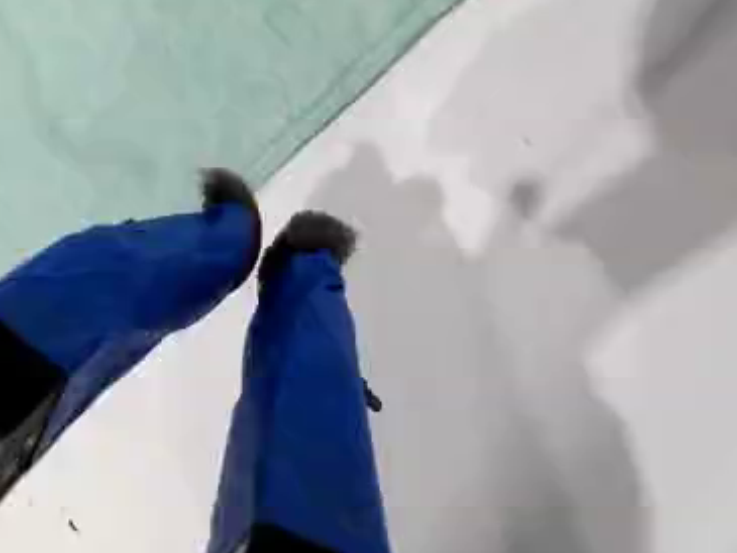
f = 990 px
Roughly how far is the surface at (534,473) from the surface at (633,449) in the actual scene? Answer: Approximately 1.7 centimeters
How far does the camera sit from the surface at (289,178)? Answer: Approximately 19.1 centimeters
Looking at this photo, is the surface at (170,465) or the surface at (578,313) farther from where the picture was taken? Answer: The surface at (170,465)
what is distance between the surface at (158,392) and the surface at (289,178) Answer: Approximately 5.5 centimeters
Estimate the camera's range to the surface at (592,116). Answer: Approximately 16.6 centimeters
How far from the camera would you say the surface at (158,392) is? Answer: Approximately 20.7 centimeters
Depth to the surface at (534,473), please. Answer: Approximately 17.2 centimeters
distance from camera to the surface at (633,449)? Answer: Approximately 16.5 centimeters
